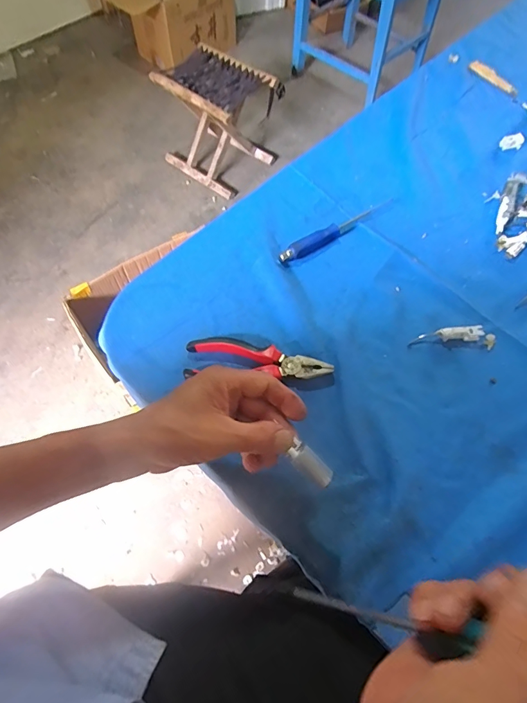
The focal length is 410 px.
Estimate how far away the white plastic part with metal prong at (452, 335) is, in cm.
48.3
